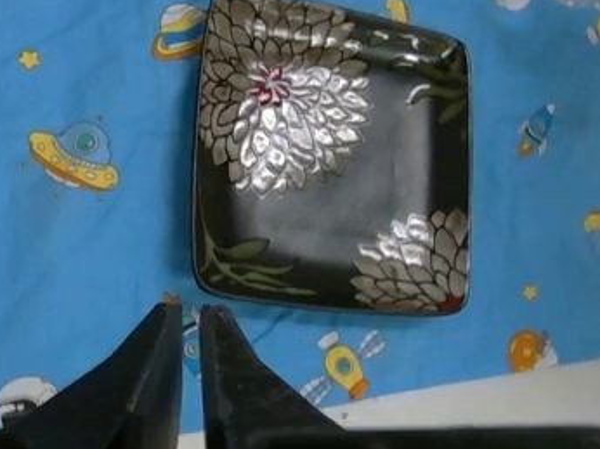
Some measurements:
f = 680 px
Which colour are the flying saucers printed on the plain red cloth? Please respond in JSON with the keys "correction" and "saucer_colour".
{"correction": "The cloth is blue with a space-themed print, not plain red.", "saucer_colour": "yellow with a blue dome"}
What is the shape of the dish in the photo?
Square with rounded corners
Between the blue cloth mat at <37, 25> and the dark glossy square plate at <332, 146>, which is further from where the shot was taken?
the dark glossy square plate
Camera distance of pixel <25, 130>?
roughly 14.8 inches
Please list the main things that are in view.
Floral dish, patterned blue cloth, black gripper jaws, pale surface
